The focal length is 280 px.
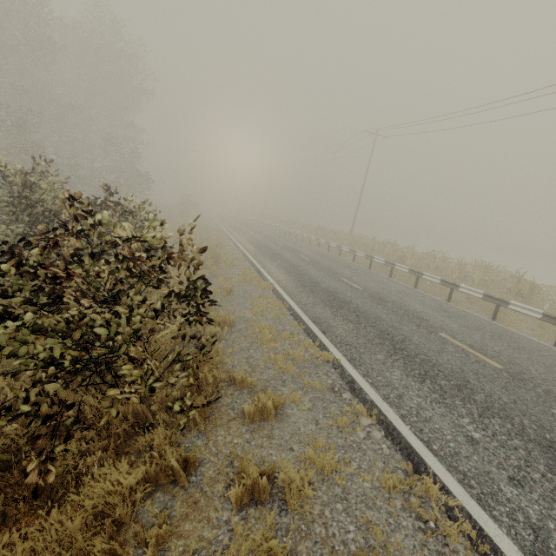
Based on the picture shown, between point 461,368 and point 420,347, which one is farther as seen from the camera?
point 420,347

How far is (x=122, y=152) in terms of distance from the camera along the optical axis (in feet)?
98.1

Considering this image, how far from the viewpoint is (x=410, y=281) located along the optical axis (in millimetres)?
15883

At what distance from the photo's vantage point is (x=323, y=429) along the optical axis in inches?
168

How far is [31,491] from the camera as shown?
267 centimetres

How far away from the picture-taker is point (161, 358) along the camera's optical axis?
5391 millimetres

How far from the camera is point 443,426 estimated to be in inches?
171

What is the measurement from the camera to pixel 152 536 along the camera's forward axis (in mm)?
2580

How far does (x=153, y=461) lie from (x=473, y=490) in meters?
3.85

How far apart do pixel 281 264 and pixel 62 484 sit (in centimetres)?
1262

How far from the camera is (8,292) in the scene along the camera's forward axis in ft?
9.73

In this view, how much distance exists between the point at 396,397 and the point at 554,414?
9.03ft

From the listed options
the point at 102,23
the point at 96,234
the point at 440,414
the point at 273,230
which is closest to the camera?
the point at 96,234

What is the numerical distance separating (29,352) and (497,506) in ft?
17.5

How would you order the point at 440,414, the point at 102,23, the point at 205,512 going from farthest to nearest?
the point at 102,23
the point at 440,414
the point at 205,512

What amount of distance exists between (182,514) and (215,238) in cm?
2055

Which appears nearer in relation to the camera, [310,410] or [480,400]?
[310,410]

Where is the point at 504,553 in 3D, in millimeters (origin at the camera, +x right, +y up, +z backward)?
(2259, -2754, -2775)

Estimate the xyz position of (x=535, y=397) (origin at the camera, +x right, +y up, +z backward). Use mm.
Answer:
(4948, -2294, -5340)

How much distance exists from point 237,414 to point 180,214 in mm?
34515

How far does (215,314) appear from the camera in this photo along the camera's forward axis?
7.57 metres

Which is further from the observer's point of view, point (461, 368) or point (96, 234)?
point (461, 368)
